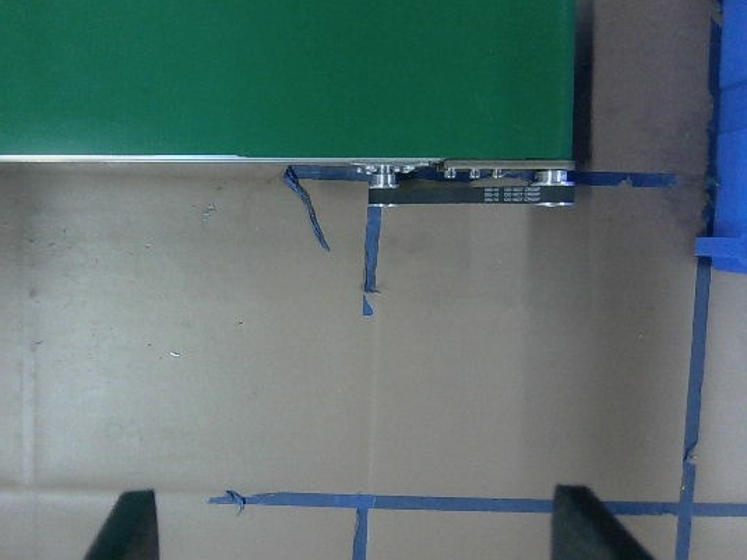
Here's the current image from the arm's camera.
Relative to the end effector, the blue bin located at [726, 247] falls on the right.
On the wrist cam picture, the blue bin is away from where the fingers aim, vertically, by 4.2 cm up.
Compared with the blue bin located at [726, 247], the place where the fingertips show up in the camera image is lower.
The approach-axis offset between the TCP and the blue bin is 27.2 cm.
